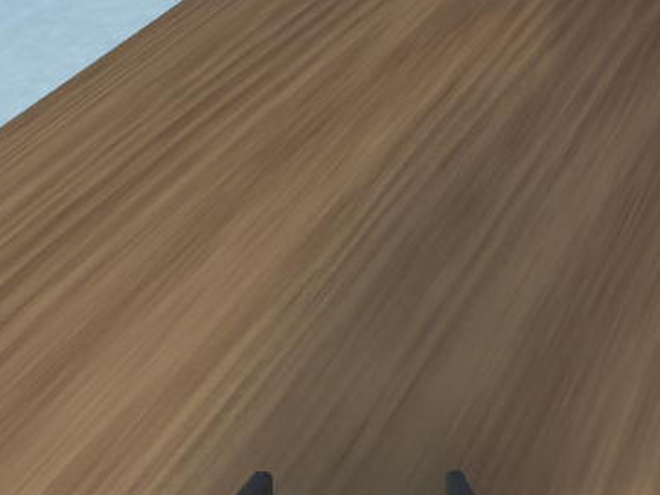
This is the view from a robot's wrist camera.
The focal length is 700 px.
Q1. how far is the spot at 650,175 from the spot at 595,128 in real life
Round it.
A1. Somewhere around 4 centimeters.

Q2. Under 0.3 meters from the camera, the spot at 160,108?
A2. no

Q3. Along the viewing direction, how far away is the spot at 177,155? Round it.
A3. The camera is 36 centimeters from the spot at 177,155.

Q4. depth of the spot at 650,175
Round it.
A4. Roughly 29 centimeters from the viewpoint.

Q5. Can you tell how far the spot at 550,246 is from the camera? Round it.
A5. Approximately 27 centimeters.

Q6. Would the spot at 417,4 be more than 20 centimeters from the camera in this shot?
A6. yes

